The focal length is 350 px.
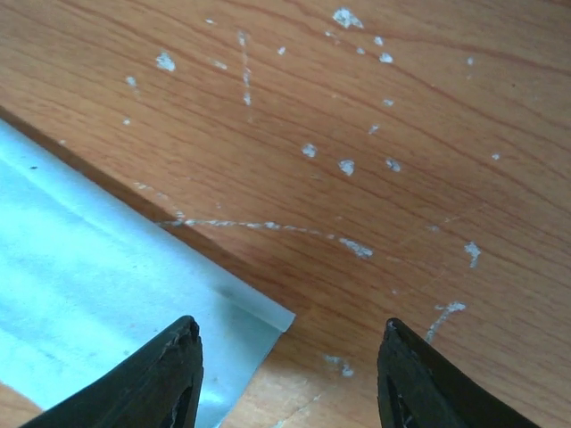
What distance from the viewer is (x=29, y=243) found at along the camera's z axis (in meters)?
0.113

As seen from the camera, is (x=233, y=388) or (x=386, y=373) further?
(x=233, y=388)

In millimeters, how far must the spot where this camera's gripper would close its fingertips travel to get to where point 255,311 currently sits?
16

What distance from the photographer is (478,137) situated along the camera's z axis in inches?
4.01

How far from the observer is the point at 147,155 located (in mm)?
109

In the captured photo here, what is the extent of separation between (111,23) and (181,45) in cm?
2.4

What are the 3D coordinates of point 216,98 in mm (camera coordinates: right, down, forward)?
(-21, -35, 107)

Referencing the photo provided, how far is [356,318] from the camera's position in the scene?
0.108 m

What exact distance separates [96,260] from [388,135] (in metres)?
0.099

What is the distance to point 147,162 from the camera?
109 mm

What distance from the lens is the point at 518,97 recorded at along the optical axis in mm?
100

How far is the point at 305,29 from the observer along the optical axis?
0.104 meters

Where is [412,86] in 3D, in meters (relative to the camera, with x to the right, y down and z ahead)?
(0.038, -0.037, 0.102)

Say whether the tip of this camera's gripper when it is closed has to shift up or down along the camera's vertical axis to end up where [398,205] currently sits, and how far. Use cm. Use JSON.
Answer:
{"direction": "up", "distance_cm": 3.5}

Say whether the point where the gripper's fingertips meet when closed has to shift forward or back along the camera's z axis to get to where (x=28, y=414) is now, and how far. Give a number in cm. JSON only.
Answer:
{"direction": "forward", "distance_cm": 2.1}

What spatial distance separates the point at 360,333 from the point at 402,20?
3.74 inches

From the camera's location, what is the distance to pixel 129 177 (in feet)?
0.361

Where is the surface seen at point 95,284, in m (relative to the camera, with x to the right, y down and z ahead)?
(-0.062, 0.023, 0.112)

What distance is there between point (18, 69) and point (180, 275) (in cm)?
8.4

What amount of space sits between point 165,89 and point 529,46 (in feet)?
0.355

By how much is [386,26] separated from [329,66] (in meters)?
0.020

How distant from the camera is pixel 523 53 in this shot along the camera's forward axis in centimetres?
10.0

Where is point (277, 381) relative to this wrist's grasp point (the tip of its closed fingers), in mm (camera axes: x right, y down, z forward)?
(-4, 21, 15)

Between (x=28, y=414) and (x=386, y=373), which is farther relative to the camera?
(x=28, y=414)
